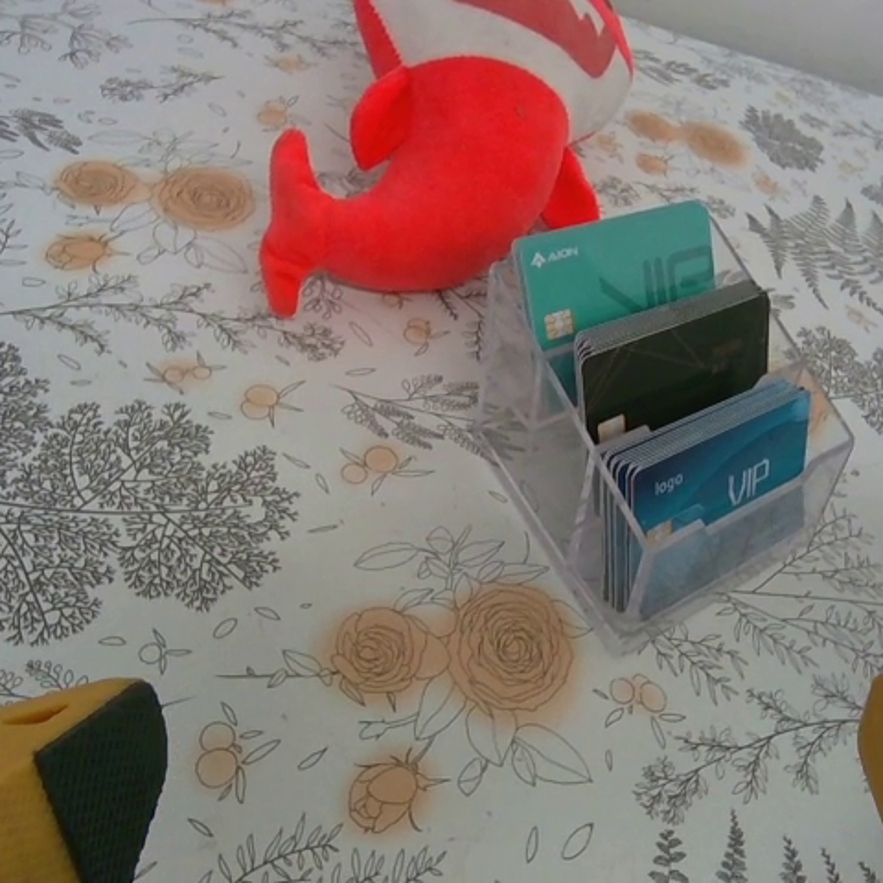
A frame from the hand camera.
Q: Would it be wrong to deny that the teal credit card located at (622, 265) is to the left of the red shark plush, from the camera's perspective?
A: no
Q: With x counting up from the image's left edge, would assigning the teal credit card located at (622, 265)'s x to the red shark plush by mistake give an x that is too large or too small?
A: too large
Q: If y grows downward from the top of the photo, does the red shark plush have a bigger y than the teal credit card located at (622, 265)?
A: no
